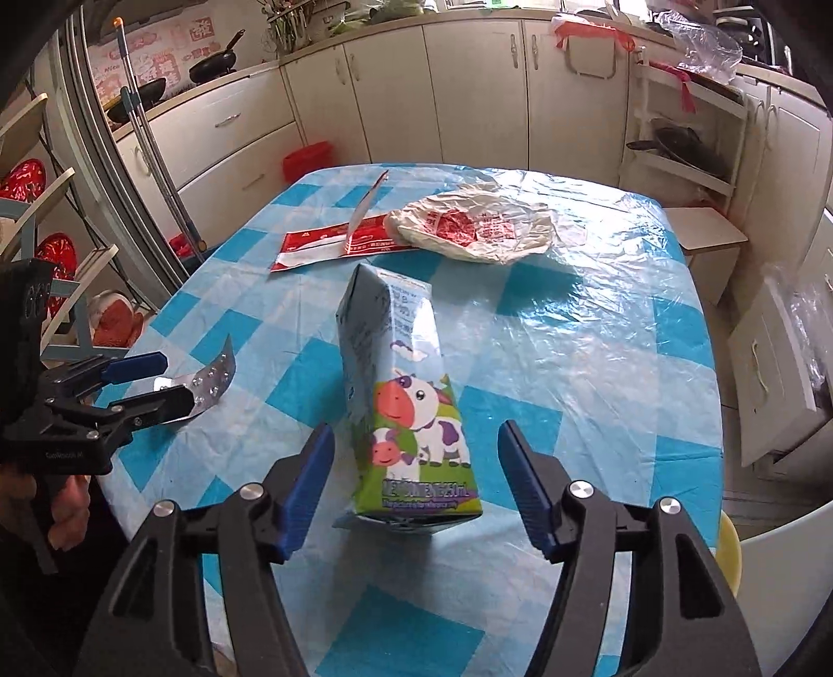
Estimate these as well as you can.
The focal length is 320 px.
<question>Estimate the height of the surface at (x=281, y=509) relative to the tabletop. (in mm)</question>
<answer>Approx. 73 mm</answer>
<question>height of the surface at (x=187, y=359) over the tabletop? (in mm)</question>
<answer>Approx. 0 mm</answer>
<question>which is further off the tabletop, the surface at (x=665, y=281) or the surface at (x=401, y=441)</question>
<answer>The surface at (x=401, y=441)</answer>
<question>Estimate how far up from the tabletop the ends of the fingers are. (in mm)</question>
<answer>Approx. 24 mm</answer>
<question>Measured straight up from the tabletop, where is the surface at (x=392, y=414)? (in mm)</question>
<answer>Approx. 57 mm</answer>
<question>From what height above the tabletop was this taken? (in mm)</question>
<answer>Approx. 146 mm</answer>
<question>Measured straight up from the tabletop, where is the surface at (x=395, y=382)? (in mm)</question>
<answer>Approx. 57 mm</answer>
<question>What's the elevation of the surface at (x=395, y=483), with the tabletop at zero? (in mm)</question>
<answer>Approx. 56 mm</answer>
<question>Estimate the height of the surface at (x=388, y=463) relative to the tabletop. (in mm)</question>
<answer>Approx. 57 mm</answer>
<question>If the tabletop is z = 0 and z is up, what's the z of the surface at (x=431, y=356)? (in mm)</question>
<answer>Approx. 52 mm</answer>
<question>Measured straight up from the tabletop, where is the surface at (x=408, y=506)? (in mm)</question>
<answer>Approx. 53 mm</answer>
